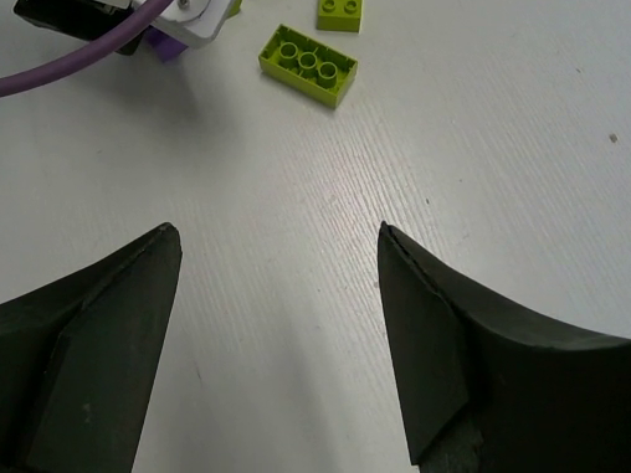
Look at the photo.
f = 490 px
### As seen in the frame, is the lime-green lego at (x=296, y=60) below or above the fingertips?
above

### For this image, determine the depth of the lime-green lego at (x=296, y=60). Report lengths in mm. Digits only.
350

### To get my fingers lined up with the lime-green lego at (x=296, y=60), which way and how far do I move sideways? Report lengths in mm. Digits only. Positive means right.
3

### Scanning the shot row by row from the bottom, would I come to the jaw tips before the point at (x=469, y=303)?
no

